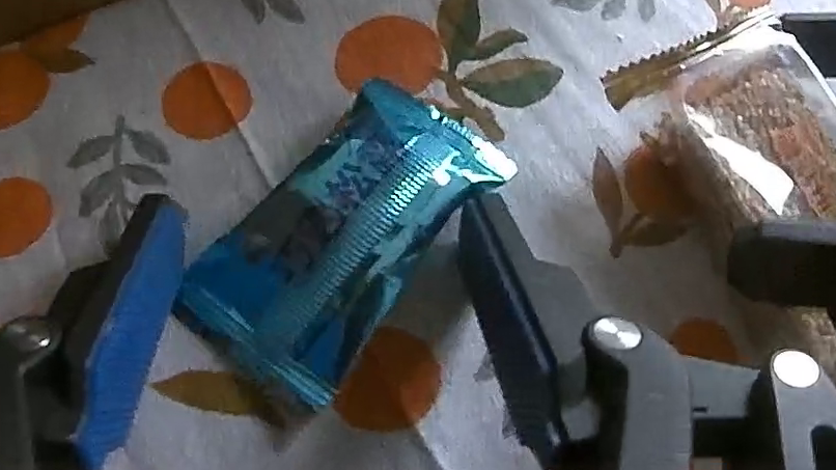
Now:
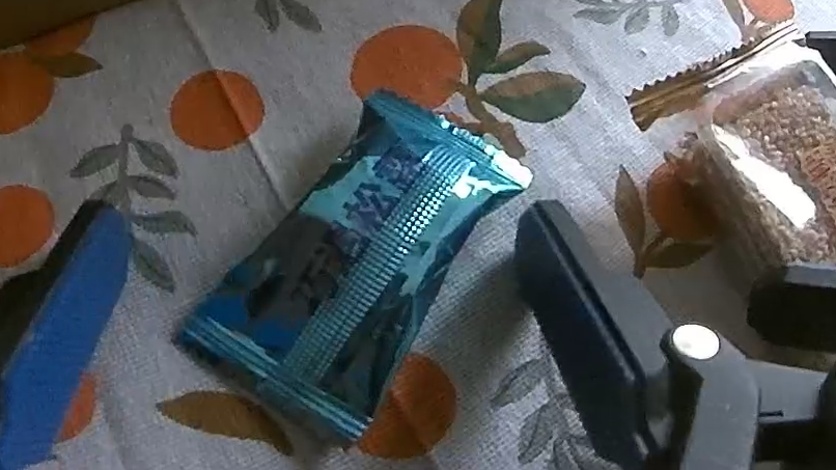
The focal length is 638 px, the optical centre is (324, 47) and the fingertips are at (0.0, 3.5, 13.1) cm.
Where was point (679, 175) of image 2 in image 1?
[655, 155]
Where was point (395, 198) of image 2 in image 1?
[374, 179]
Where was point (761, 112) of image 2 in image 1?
[735, 93]
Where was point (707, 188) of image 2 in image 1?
[681, 166]
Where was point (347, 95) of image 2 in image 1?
[332, 83]
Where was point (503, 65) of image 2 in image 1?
[482, 52]
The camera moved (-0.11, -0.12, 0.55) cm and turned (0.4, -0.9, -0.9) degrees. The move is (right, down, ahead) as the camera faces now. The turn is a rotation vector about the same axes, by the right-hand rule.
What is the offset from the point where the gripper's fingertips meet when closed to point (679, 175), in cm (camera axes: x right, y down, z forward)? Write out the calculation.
In image 1: (655, 155)
Lens distortion: too large to triangulate
Depth ≈ 12.7 cm
Right of the camera ≈ 8.1 cm
Down from the camera ≈ 2.9 cm
Offset = (right, down, depth) - fingertips = (8.1, 2.9, 12.7) - (0.0, 3.5, 13.1) = (8.1, -0.6, -0.4) cm
If I closed now, would that point be between the fingertips? no
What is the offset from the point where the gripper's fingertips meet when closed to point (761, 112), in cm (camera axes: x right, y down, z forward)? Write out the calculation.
In image 1: (735, 93)
Lens distortion: too large to triangulate
Depth ≈ 11.5 cm
Right of the camera ≈ 9.6 cm
Down from the camera ≈ 1.4 cm
Offset = (right, down, depth) - fingertips = (9.6, 1.4, 11.5) - (0.0, 3.5, 13.1) = (9.6, -2.1, -1.6) cm
If I closed now, would that point be between the fingertips? no
